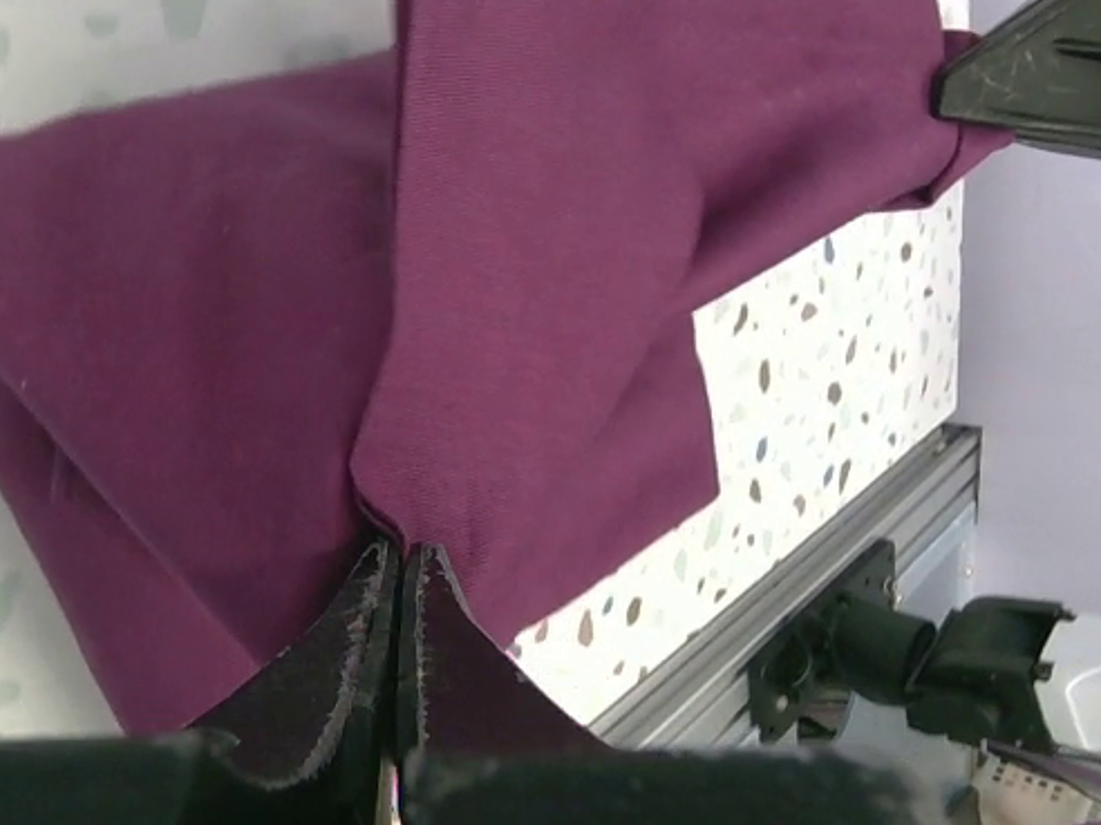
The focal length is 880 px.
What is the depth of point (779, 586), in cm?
57.6
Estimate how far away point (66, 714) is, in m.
0.267
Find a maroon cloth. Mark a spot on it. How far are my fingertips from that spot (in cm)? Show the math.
Where the fingertips would meet: pixel (409, 551), depth ≈ 14.8 cm
Maroon cloth: pixel (484, 365), depth ≈ 15.5 cm
Ahead = object depth - fingertip depth = 15.5 - 14.8 = 0.7 cm
Right of the fingertips ≈ 1.3 cm
Down from the fingertips ≈ -3.2 cm
Straight-line distance = sqrt(ahead^2 + right^2 + down^2) = sqrt(0.7^2 + 1.3^2 + (-3.2)^2) = 3.5 cm
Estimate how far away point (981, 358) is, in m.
0.756
